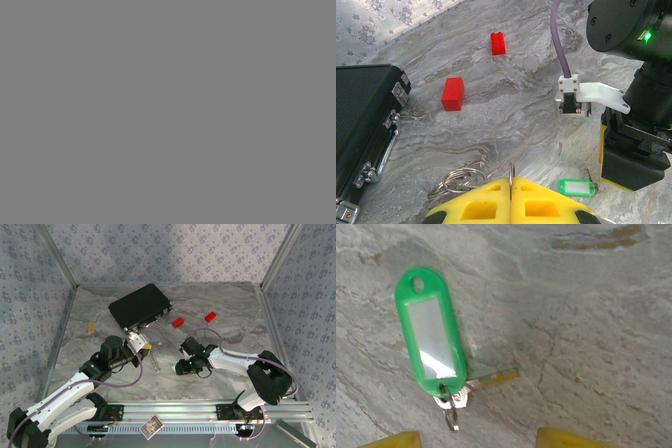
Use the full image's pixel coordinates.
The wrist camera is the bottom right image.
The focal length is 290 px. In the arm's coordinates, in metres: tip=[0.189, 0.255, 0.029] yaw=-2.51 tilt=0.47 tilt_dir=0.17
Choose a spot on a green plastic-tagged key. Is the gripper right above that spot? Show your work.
Green plastic-tagged key: pixel (429, 330)
Spot straight below the gripper: (496, 419)
Offset right in the image ~ -0.026 m
Offset up in the image ~ 0.032 m
Image right, in the arm's axes = (cos(yaw), sin(yaw)) = (cos(-2.51), sin(-2.51)) = (-0.807, -0.590)
Image up, in the arm's axes = (-sin(yaw), cos(yaw)) = (0.590, -0.807)
Move = offset right * image right + offset up * image up = -0.026 * (-0.807, -0.590) + 0.032 * (0.590, -0.807) = (0.040, -0.010) m
Goal = tip + move = (0.189, 0.255) + (0.040, -0.010) = (0.229, 0.245) m
Distance to move = sqrt(0.040**2 + (-0.010)**2) = 0.041 m
Lined up (within 0.02 m)? 0.041 >= 0.02, so no
